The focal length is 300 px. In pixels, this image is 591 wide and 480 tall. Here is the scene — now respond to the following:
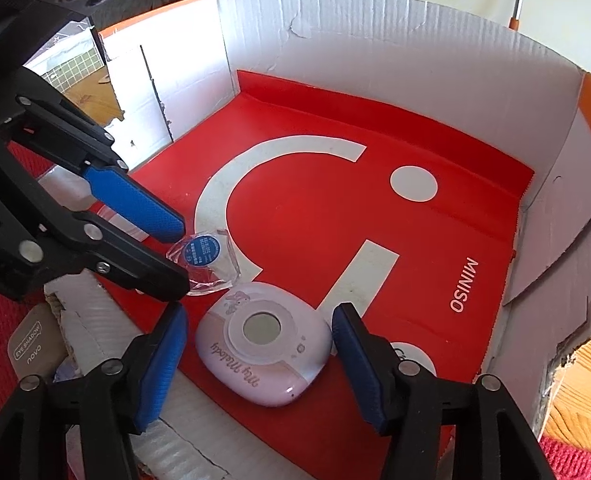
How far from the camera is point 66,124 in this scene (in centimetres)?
10.1

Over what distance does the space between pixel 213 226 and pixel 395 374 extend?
0.13 meters

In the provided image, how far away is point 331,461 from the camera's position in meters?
0.09

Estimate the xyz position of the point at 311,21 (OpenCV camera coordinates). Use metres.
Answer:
(0.017, -0.156, 0.172)

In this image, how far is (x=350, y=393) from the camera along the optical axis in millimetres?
109

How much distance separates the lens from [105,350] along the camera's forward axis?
0.308 ft

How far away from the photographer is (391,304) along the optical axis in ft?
0.45

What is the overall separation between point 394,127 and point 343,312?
0.15 m

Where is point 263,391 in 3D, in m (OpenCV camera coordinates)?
(-0.010, 0.053, 0.093)

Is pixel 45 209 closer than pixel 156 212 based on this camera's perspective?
Yes

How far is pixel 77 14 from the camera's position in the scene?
7.6 centimetres

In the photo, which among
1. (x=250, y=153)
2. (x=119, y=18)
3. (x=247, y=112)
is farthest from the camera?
(x=119, y=18)

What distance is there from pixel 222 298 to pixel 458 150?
0.18 metres

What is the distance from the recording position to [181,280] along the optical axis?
11.3cm

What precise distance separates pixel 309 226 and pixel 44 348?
0.543ft

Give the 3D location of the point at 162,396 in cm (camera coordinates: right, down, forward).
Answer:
(-3.9, 4.9, 7.6)

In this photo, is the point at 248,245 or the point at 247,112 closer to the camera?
the point at 248,245

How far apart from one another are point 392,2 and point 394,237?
14.6 centimetres

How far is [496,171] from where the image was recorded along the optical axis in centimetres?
16.5

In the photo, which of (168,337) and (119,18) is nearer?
(168,337)

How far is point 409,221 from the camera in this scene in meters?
0.17

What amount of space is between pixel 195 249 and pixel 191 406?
7.3cm

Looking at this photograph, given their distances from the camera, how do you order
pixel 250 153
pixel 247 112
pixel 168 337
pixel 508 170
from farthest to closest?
pixel 247 112, pixel 250 153, pixel 508 170, pixel 168 337
